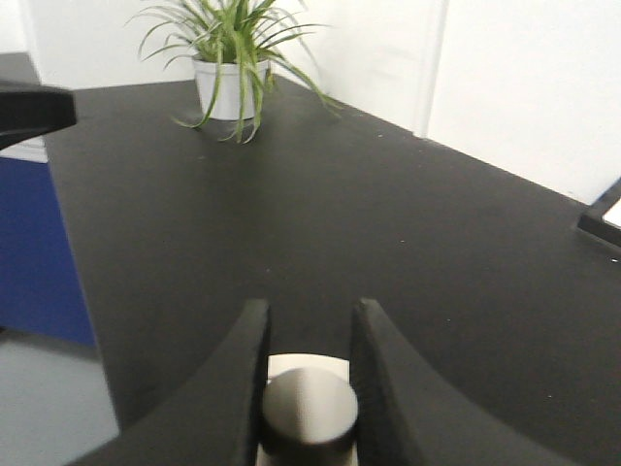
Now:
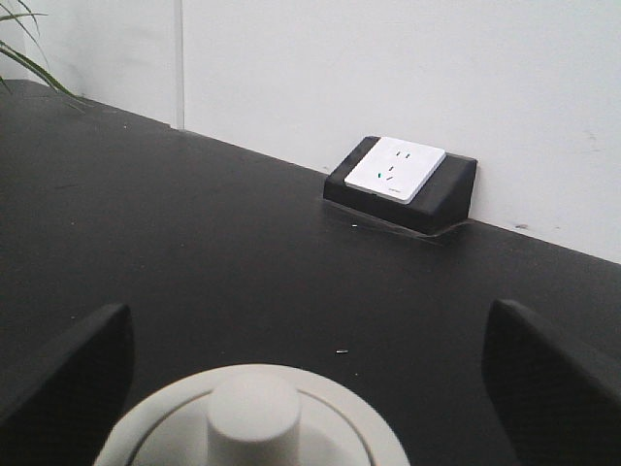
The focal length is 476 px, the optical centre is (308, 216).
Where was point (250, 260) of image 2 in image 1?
[541, 286]
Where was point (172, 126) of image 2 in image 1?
[415, 134]
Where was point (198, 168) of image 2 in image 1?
[460, 186]
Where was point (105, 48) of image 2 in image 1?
[357, 58]
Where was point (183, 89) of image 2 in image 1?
[431, 104]
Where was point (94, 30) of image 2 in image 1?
[348, 42]
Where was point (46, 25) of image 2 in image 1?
[300, 31]
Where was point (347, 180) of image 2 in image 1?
[606, 217]
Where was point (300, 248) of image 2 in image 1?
[575, 278]
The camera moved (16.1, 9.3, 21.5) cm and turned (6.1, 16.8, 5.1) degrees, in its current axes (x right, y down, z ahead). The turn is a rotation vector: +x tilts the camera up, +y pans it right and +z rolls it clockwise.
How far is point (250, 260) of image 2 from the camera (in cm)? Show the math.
Match in image 1: (541, 286)
Lens distortion: small
With the camera's turn undone = (541, 286) rotated by (-6.1, -16.8, -5.1) degrees = (395, 316)
Disparity in x = 395 − 250 = 145 px
Pixels from centre = 395 − 308 = 87 px
Depth = (focal length × move right − pixels from centre × move ahead) / disparity = (476 × 16.1 − 87 × 21.5) / 145 = (7663.6 − 1870.5) / 145 = 5793.1 / 145 = 40.0 cm
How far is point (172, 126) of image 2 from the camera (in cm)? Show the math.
Match in image 1: (415, 134)
Lens distortion: small
With the camera's turn undone = (415, 134) rotated by (-6.1, -16.8, -5.1) degrees = (268, 184)
Disparity in x = 268 − 172 = 96 px
Pixels from centre = 268 − 308 = -40 px
Depth = (focal length × move right − pixels from centre × move ahead) / disparity = (476 × 16.1 − (-40) × 21.5) / 96 = (7663.6 − (-860)) / 96 = 8523.6 / 96 = 88.8 cm
